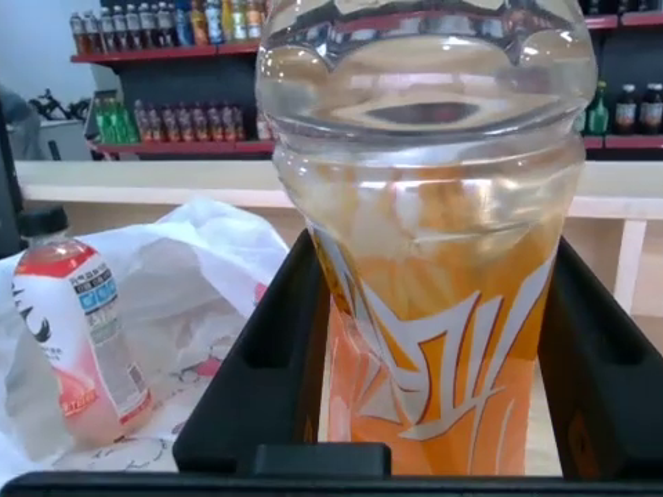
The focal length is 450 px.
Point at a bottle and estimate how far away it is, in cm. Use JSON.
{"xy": [62, 278], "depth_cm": 34.0}
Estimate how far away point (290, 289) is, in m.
0.100
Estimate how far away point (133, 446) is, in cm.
39.6
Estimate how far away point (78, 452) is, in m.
0.385
